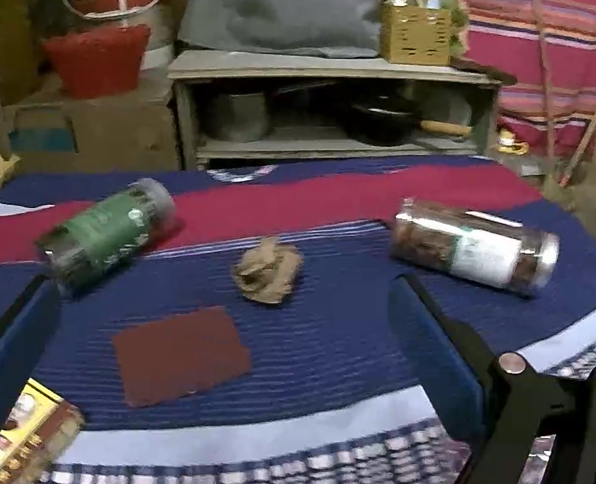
The spot at pixel column 405, row 217 vs the spot at pixel column 113, row 421: is the first one farther from the camera? Return a boolean.
True
Find a green-label jar and give the pixel.
column 108, row 232
At which pixel can you see a crumpled brown paper, and how far away, in centimeters?
column 267, row 271, 30 cm
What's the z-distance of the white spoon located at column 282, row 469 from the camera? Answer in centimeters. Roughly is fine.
This photo doesn't show any white spoon.
Looking at this photo, what's the depth of the white label located at column 475, row 251? Answer in centimeters. Roughly is fine.
Approx. 31 cm.
how far apart the spot at pixel column 544, row 46 and the striped tablecloth located at column 286, row 429
Answer in centimeters. Roughly is fine.
Approx. 156 cm.
